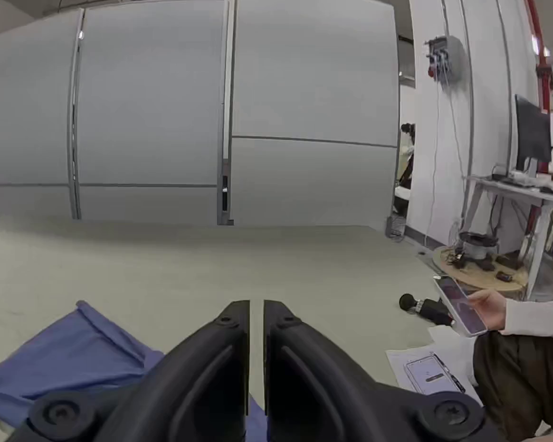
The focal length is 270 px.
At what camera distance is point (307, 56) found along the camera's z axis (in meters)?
1.484

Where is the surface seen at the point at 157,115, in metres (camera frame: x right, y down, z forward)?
(-0.705, -0.623, 1.423)

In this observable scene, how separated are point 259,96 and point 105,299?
1362 mm

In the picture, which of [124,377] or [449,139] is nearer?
[124,377]

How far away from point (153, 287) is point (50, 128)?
1.478m

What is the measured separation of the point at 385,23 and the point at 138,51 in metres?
1.718

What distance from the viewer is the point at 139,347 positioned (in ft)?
1.542

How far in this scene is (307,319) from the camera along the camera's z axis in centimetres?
63.6

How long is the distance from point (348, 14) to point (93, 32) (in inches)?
67.71

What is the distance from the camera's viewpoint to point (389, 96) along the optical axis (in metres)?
1.670

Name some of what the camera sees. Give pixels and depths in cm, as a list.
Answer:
- shirt (64,361): 37.4 cm
- phone (460,303): 43.7 cm

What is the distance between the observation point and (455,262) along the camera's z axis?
1.242 meters

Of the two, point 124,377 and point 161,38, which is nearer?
point 124,377

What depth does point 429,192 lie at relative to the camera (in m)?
2.278

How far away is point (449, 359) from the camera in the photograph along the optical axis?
0.475 meters

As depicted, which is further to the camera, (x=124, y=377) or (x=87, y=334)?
(x=87, y=334)

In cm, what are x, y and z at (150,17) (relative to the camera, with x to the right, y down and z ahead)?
(-76.8, -125.4, 122.4)

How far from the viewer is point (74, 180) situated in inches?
55.39
